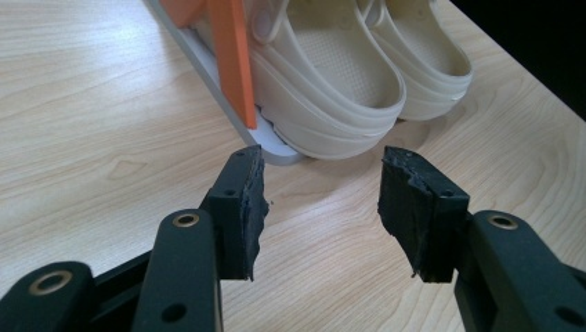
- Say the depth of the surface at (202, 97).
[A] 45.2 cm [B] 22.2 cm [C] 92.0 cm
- [B] 22.2 cm
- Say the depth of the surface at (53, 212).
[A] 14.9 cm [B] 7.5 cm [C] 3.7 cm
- [A] 14.9 cm
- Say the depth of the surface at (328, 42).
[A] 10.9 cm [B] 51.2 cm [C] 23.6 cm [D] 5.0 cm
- [C] 23.6 cm
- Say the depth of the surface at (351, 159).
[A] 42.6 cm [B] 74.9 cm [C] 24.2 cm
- [C] 24.2 cm
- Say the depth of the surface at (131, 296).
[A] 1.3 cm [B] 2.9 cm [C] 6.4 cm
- [C] 6.4 cm
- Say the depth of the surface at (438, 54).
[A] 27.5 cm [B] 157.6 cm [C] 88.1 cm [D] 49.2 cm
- [A] 27.5 cm
